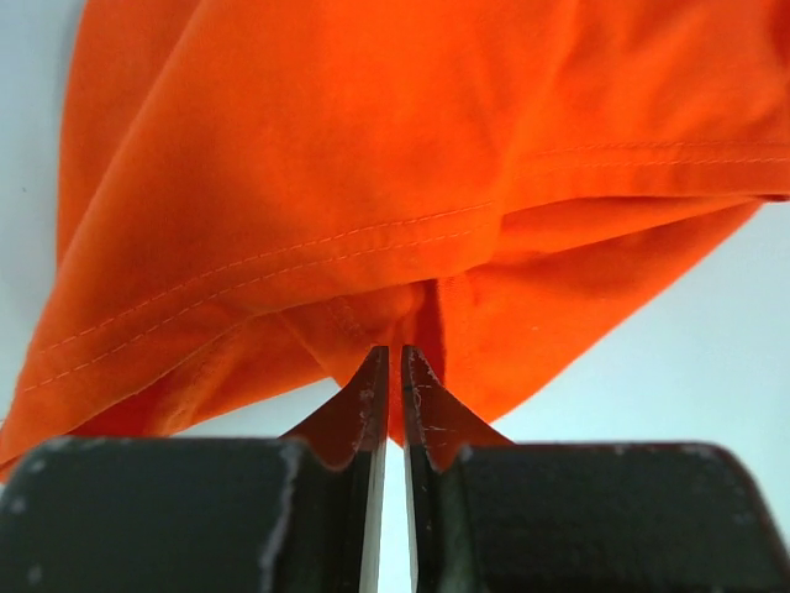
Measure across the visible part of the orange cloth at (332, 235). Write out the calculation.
Real span: about 21.8 cm
Endpoints: (58, 235), (727, 235)
Span in the image = 727 - 58 = 669 px
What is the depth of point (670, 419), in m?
0.231
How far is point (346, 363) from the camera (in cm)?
14.7
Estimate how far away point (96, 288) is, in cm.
9.7
